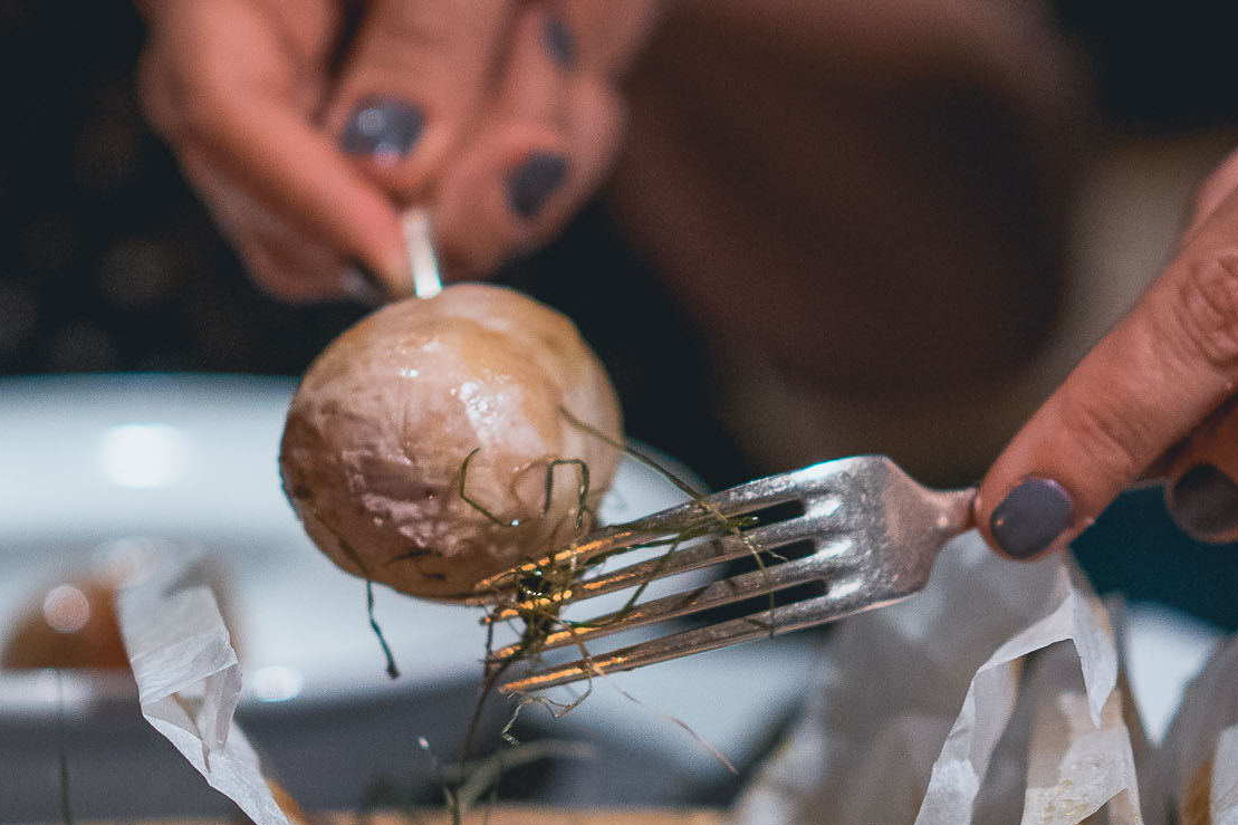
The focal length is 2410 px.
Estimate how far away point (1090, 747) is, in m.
0.322
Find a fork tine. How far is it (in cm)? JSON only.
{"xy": [680, 520], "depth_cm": 31.8}
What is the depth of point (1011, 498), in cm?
32.4
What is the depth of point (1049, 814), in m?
0.317
